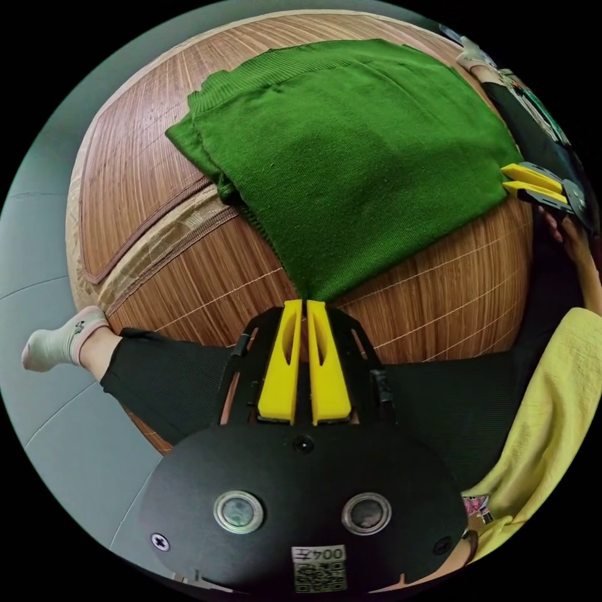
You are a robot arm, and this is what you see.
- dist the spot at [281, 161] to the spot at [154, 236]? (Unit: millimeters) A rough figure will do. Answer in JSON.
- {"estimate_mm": 191}
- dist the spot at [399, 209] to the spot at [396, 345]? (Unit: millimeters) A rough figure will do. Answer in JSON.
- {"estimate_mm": 165}
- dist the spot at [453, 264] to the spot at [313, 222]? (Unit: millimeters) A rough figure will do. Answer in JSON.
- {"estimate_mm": 186}
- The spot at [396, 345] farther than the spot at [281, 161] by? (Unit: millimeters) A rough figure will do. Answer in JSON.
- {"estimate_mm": 76}
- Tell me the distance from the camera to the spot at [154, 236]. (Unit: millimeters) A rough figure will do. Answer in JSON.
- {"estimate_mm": 179}
